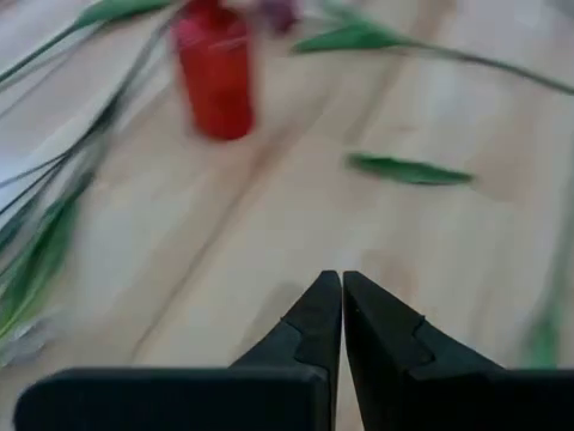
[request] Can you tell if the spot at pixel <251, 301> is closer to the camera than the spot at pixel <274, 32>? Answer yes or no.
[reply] Yes
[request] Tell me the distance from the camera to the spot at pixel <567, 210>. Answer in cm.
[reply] 30.1 centimeters
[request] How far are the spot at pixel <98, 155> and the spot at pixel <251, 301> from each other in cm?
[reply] 17.0 centimeters
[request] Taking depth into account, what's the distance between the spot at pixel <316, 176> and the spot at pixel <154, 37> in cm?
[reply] 21.6 centimeters
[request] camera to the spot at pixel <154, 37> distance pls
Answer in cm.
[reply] 37.8 centimeters
